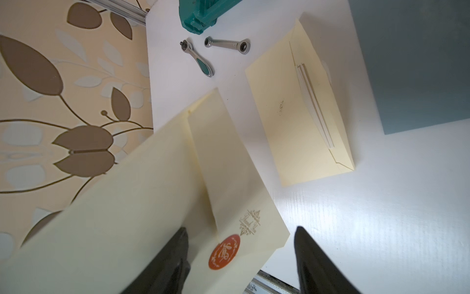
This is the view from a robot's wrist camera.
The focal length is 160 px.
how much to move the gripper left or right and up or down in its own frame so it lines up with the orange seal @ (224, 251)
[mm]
11 millimetres left, then 33 millimetres down.

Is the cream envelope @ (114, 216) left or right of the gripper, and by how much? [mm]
60 millimetres left.

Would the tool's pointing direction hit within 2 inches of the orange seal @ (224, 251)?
Yes.

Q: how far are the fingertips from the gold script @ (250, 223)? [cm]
About 4.3 centimetres.

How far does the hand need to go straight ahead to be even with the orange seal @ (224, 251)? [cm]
About 1.3 centimetres.

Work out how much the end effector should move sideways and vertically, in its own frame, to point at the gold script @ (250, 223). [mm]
9 millimetres right, then 27 millimetres down.

